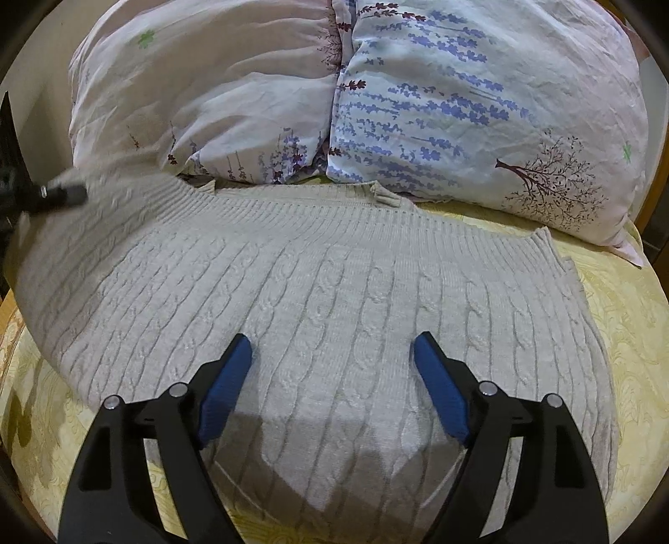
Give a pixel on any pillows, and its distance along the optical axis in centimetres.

<460, 104>, 15.1 cm

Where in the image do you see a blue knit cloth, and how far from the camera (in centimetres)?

I can't see the blue knit cloth here.

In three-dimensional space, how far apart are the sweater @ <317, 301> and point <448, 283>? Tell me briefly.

Best guess: 7.3 cm.

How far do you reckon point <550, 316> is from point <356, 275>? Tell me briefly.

That's roughly 12.1 cm.

